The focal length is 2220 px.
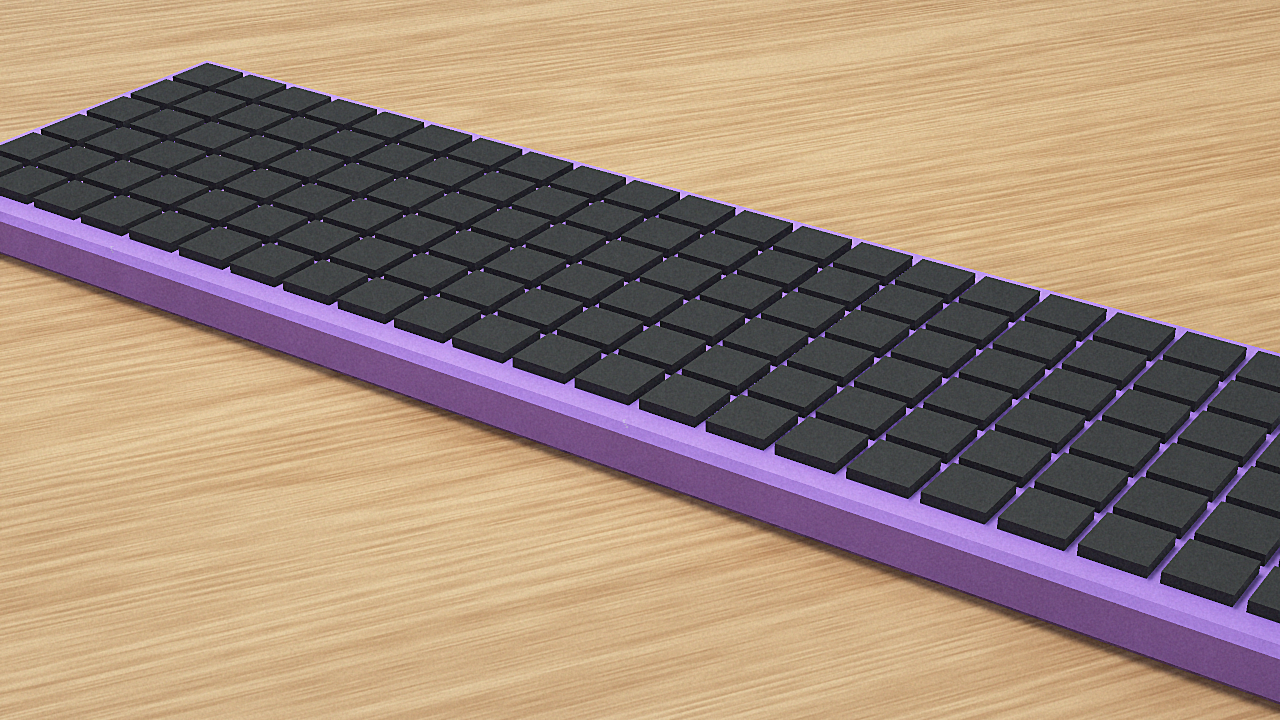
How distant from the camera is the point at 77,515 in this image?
51.7 cm

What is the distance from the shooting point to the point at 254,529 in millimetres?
513

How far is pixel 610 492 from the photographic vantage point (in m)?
0.53

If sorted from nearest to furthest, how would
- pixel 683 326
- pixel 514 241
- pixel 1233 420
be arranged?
1. pixel 1233 420
2. pixel 683 326
3. pixel 514 241

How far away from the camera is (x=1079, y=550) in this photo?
48.0 cm

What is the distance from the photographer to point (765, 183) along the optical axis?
69.7 cm

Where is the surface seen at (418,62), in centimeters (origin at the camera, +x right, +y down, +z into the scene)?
(-7.9, -10.6, 79.0)

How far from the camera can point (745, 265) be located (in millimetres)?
603

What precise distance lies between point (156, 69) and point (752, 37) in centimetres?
21.5

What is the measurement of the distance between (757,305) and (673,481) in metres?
0.07

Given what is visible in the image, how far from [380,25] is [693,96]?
0.13 metres

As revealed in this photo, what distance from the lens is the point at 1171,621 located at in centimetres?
46.3

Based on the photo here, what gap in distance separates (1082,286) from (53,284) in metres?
0.29

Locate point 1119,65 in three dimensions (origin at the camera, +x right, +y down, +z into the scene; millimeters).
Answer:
(172, -105, 796)

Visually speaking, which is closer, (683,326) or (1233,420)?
(1233,420)

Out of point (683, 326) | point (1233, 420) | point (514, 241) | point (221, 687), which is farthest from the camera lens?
point (514, 241)

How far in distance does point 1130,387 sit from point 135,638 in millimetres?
247

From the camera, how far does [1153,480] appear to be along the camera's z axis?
1.653 feet

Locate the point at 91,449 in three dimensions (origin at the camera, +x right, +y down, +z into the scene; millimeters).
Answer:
(-134, 22, 544)

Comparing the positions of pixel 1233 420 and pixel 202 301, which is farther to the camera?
pixel 202 301

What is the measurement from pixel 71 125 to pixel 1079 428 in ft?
1.09

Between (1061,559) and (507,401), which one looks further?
(507,401)

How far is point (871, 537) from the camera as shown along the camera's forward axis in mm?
499
